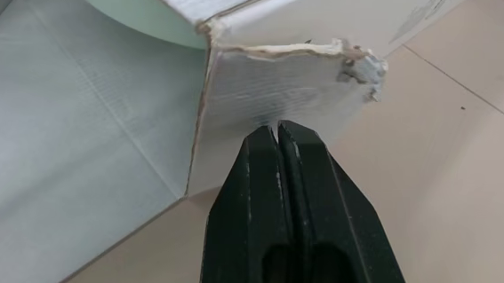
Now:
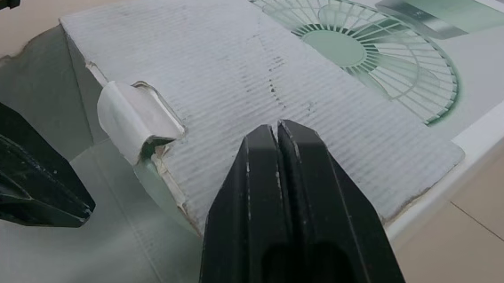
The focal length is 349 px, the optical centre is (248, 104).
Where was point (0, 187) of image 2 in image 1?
out of view
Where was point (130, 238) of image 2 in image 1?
[72, 72]
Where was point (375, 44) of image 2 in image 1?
out of view
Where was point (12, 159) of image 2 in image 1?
out of view
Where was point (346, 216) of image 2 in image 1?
on the gripper
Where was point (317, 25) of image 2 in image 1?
out of view
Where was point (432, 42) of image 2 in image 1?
out of view
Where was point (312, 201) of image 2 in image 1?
on the gripper
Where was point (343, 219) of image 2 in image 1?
on the gripper
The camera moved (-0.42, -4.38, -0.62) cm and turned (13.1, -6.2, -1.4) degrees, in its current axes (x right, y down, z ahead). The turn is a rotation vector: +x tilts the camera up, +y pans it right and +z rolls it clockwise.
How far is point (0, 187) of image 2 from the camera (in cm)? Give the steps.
Match in image 1: out of view, so can't triangulate
Depth ≈ 9.5 cm
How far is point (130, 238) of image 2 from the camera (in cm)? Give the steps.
Match in image 1: (72, 72)
Lens distortion: small
With the camera's turn undone = (72, 72) rotated by (-13.1, 6.2, 1.4) degrees = (116, 148)
Parallax in y = 148 - 238 = -90 px
Pixels from centre = 148 - 104 = 44 px
Depth = (focal length * move down - pixels from centre * move ahead) / parallax = (349 * (-4.38) - 44 * (-0.62)) / (-90) = (-1528.62 - (-27.28)) / (-90) = -1501.34 / (-90) = 16.7 cm
